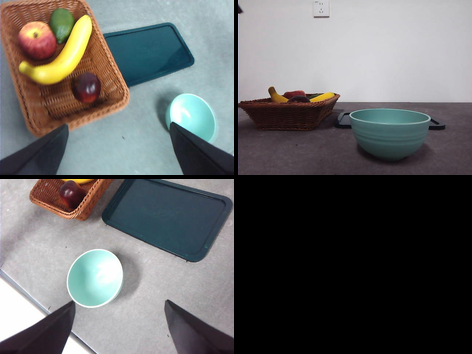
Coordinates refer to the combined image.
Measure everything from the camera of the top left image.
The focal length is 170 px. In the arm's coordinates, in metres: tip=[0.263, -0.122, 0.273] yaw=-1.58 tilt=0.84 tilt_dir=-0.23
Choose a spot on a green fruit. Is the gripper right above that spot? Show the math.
Green fruit: at (62, 23)
Spot straight below the gripper: (91, 154)
Error right in the picture ≈ -0.089 m
Error up in the picture ≈ 0.257 m
Picture right, in the arm's axes = (cos(yaw), sin(yaw)) = (cos(-1.58), sin(-1.58)) = (-0.009, -1.000)
Picture up, in the arm's axes = (-sin(yaw), cos(yaw)) = (1.000, -0.009)
Move = error right · picture right + error up · picture up = -0.089 · (-0.009, -1.000) + 0.257 · (1.000, -0.009) = (0.258, 0.087) m
Goal = tip + move = (0.263, -0.122) + (0.258, 0.087) = (0.521, -0.035) m
Length of the move = √(0.258² + 0.087²) = 0.272 m
Lined up (within 0.02 m)? 0.272 ≥ 0.02, so no
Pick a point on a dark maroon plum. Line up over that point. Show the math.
Dark maroon plum: at (86, 87)
Spot straight below the gripper: (91, 154)
Error right in the picture ≈ -0.024 m
Error up in the picture ≈ 0.114 m
Picture right, in the arm's axes = (cos(yaw), sin(yaw)) = (cos(-1.58), sin(-1.58)) = (-0.009, -1.000)
Picture up, in the arm's axes = (-sin(yaw), cos(yaw)) = (1.000, -0.009)
Move = error right · picture right + error up · picture up = -0.024 · (-0.009, -1.000) + 0.114 · (1.000, -0.009) = (0.114, 0.023) m
Goal = tip + move = (0.263, -0.122) + (0.114, 0.023) = (0.377, -0.099) m
Length of the move = √(0.114² + 0.023²) = 0.116 m
Lined up already (within 0.02 m)? 0.116 ≥ 0.02, so no
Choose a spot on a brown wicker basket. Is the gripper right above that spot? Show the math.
Brown wicker basket: at (117, 82)
Spot straight below the gripper: (91, 154)
Error right in the picture ≈ 0.040 m
Error up in the picture ≈ 0.141 m
Picture right, in the arm's axes = (cos(yaw), sin(yaw)) = (cos(-1.58), sin(-1.58)) = (-0.009, -1.000)
Picture up, in the arm's axes = (-sin(yaw), cos(yaw)) = (1.000, -0.009)
Move = error right · picture right + error up · picture up = 0.040 · (-0.009, -1.000) + 0.141 · (1.000, -0.009) = (0.141, -0.041) m
Goal = tip + move = (0.263, -0.122) + (0.141, -0.041) = (0.404, -0.163) m
Length of the move = √(0.141² + (-0.041)²) = 0.147 m
Lined up (within 0.02 m)? 0.147 ≥ 0.02, so no
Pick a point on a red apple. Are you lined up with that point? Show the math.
Red apple: at (36, 40)
Spot straight below the gripper: (91, 154)
Error right in the picture ≈ -0.126 m
Error up in the picture ≈ 0.194 m
Picture right, in the arm's axes = (cos(yaw), sin(yaw)) = (cos(-1.58), sin(-1.58)) = (-0.009, -1.000)
Picture up, in the arm's axes = (-sin(yaw), cos(yaw)) = (1.000, -0.009)
Move = error right · picture right + error up · picture up = -0.126 · (-0.009, -1.000) + 0.194 · (1.000, -0.009) = (0.195, 0.124) m
Goal = tip + move = (0.263, -0.122) + (0.195, 0.124) = (0.458, 0.002) m
Length of the move = √(0.195² + 0.124²) = 0.231 m
Lined up (within 0.02 m)? 0.231 ≥ 0.02, so no
